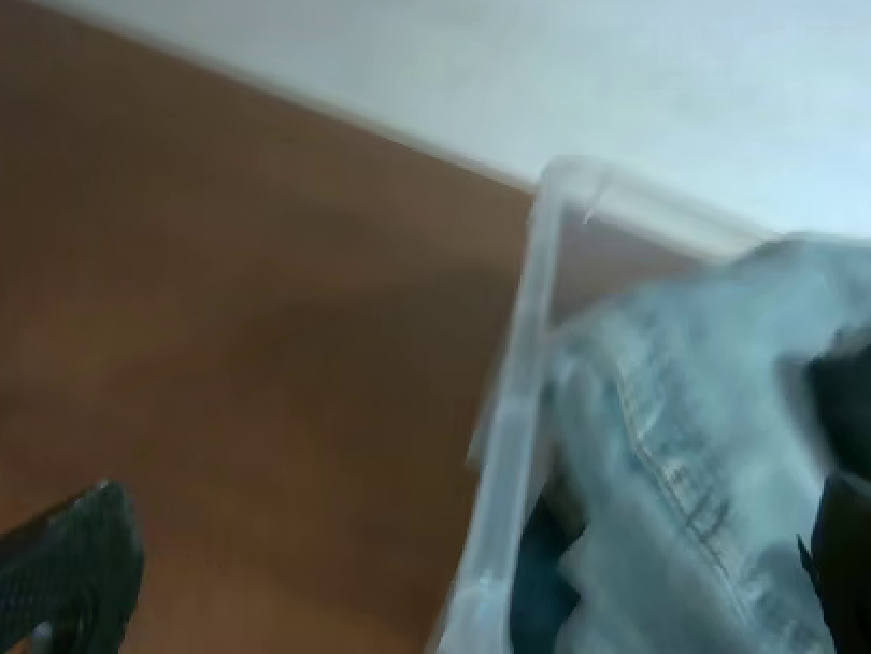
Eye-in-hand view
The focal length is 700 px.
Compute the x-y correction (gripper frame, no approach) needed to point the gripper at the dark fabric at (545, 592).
It's 2.0 cm right and 10.9 cm down in the gripper's frame.
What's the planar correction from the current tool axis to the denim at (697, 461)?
To center the denim at (697, 461) on the tool axis, the gripper moves 6.0 cm right and 6.1 cm down.
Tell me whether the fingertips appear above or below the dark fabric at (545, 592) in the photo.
The fingertips appear above the dark fabric at (545, 592) in the photo.
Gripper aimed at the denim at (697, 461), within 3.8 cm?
No.
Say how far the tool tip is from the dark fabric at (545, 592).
13.5 cm, roughly.
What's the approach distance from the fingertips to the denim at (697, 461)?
I'd say 8.0 cm.
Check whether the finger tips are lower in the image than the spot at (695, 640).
No.
